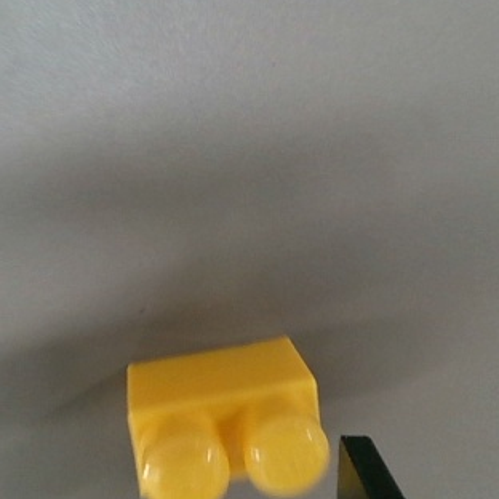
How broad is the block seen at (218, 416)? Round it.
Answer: 6 cm.
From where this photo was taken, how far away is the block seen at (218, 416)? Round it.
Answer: 20 cm.
